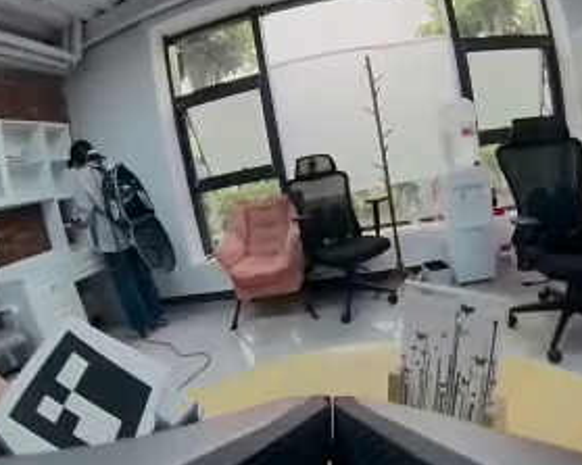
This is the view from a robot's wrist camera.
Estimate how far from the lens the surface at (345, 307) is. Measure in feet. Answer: 7.1ft
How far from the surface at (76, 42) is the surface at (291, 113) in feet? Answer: 7.3ft
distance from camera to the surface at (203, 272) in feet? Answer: 9.6ft
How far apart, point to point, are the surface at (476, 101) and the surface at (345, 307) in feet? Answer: 6.9ft
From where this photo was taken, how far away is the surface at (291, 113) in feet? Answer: 9.0ft
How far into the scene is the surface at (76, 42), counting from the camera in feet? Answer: 8.3ft
